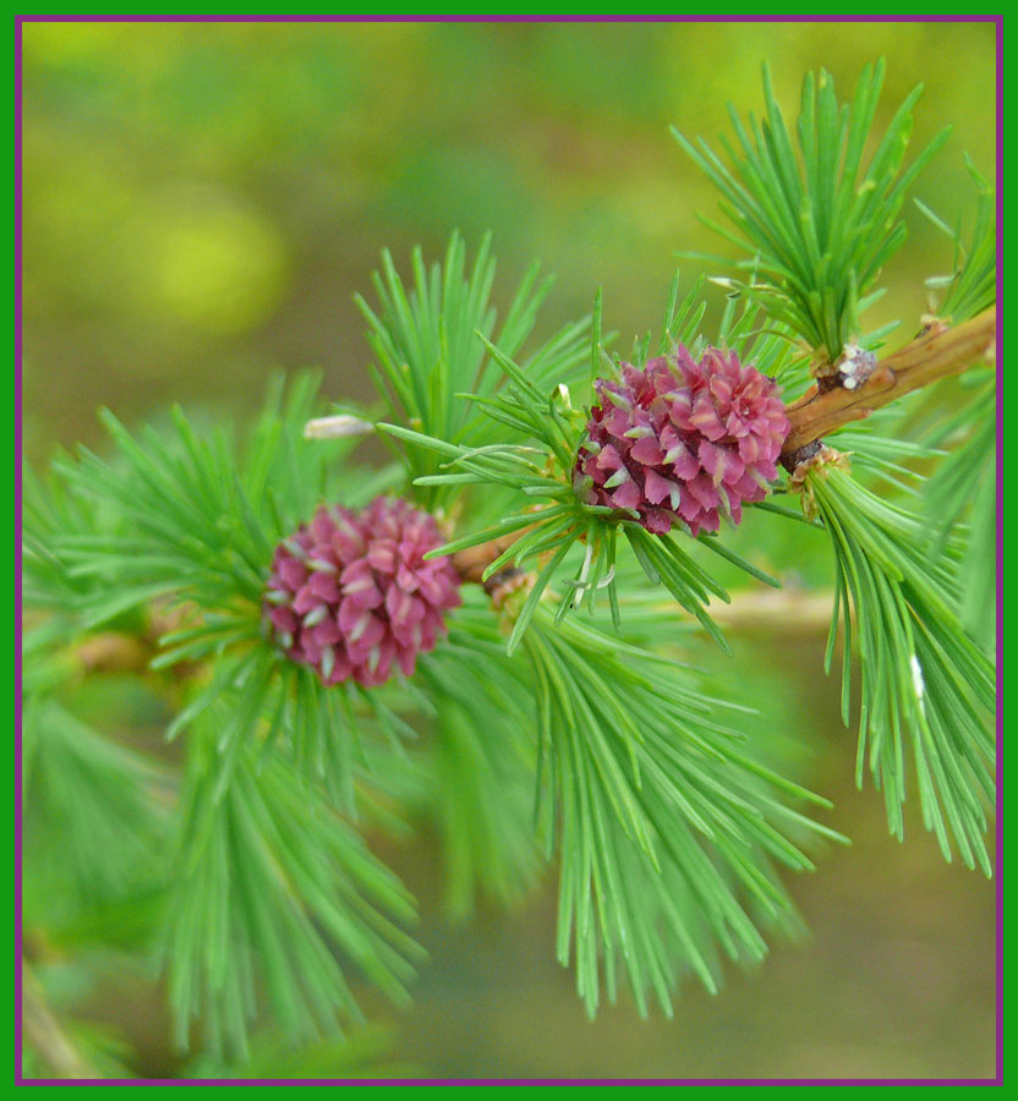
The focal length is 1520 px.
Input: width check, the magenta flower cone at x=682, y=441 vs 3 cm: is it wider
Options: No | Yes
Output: No
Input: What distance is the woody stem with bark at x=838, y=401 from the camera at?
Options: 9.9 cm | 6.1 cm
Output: 9.9 cm
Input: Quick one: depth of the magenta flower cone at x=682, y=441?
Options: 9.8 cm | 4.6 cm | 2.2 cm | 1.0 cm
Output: 9.8 cm
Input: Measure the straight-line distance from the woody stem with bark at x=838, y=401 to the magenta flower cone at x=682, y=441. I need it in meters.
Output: 0.011 m
